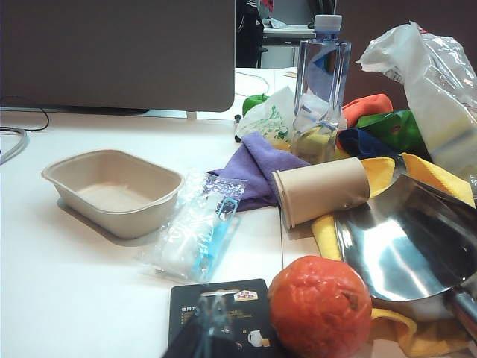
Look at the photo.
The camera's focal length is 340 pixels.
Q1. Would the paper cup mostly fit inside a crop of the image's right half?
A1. yes

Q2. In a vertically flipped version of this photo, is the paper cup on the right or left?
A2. right

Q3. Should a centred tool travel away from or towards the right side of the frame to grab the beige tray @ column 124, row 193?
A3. away from

